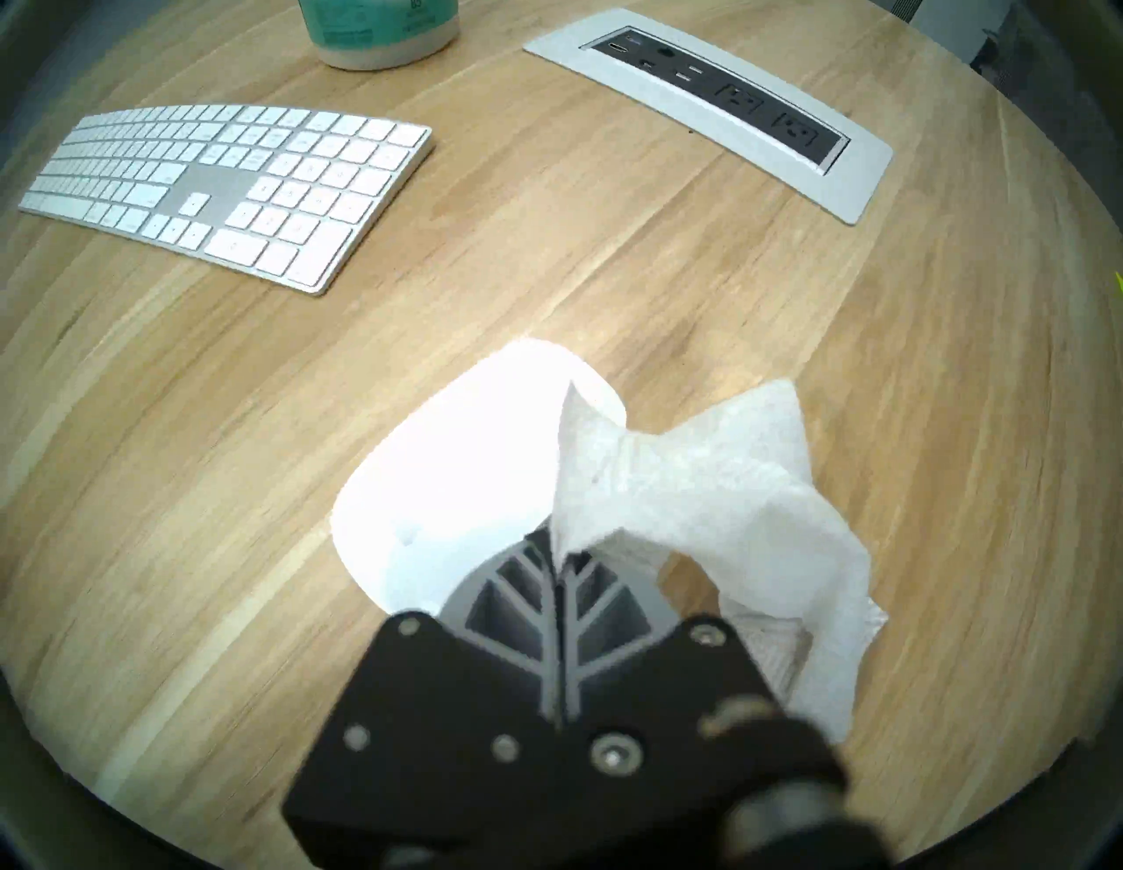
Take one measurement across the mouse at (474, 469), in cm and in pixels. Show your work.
Physical size ≈ 11.3 cm
Endpoints: (349, 572), (595, 371)
Size in pixels = √((595 − 349)² + (572 − 371)²) = 318 px
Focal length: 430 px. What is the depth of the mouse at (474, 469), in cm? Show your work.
Depth = focal length × physical size ÷ size in pixels = 430 × 11.3 ÷ 318 = 15.3 cm
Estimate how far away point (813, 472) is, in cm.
16.2
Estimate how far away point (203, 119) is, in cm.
21.8
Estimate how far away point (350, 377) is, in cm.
16.7
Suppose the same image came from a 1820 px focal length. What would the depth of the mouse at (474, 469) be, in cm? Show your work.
Depth = focal length × physical size ÷ size in pixels = 1820 × 11.3 ÷ 318 = 64.7 cm
